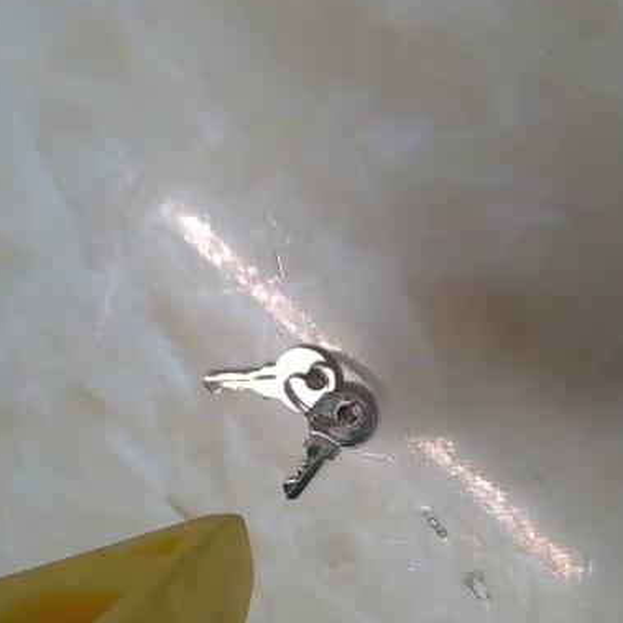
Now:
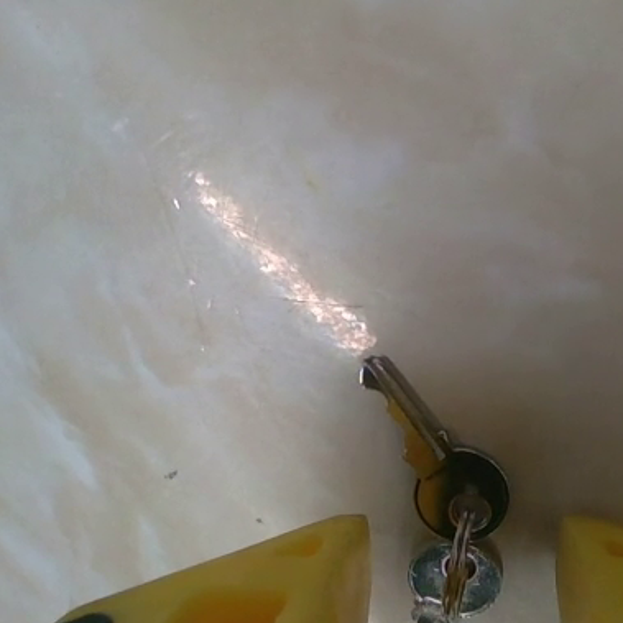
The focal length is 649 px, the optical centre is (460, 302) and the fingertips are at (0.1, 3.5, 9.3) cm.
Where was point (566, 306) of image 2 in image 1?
[543, 230]
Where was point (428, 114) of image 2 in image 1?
[445, 100]
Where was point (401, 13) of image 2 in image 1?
[426, 32]
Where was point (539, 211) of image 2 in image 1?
[524, 164]
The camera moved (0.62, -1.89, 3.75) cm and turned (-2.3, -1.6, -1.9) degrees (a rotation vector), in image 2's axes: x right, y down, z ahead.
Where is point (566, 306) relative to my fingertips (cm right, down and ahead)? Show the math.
Match in image 1: (543, 230)
Lens distortion: small
Without the rotation = (543, 230) rotated by (2.3, 1.6, 1.9) degrees = (565, 206)
Disparity in y = 206 - 306 = -100 px
Pixels from centre = 206 - 302 = -96 px
Depth = (focal length * move down - pixels from centre * move ahead) / disparity = (649 * (-1.89) - (-96) * 3.75) / (-100) = (-1226.61 - (-360)) / (-100) = -866.61 / (-100) = 8.7 cm
Right of the camera = (x - centre x) * depth / focal length = (566 - 460) * 8.7 / 649 = 1.4 cm
Down from the camera = (y - centre y) * depth / focal length = (306 - 302) * 8.7 / 649 = 0.1 cm
From the fingertips = (right, down, depth) - fingertips = (1.4, 0.1, 8.7) - (0.1, 3.5, 9.3) = (1.3, -3.4, -0.6) cm
Would the fingertips close on that exact spot? no
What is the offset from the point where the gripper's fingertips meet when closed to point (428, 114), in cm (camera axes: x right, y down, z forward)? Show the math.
Match in image 1: (445, 100)
Lens distortion: small
Without the rotation = (445, 100) rotated by (2.3, 1.6, 1.9) degrees = (470, 71)
Disparity in y = 71 - 114 = -43 px
Pixels from centre = 71 - 302 = -231 px
Depth = (focal length * move down - pixels from centre * move ahead) / disparity = (649 * (-1.89) - (-231) * 3.75) / (-43) = (-1226.61 - (-866.25)) / (-43) = -360.36 / (-43) = 8.4 cm
Right of the camera = (x - centre x) * depth / focal length = (428 - 460) * 8.4 / 649 = -0.4 cm
Down from the camera = (y - centre y) * depth / focal length = (114 - 302) * 8.4 / 649 = -2.4 cm
From the fingertips = (right, down, depth) - fingertips = (-0.4, -2.4, 8.4) - (0.1, 3.5, 9.3) = (-0.5, -5.9, -0.9) cm
Would the fingertips close on that exact spot? no
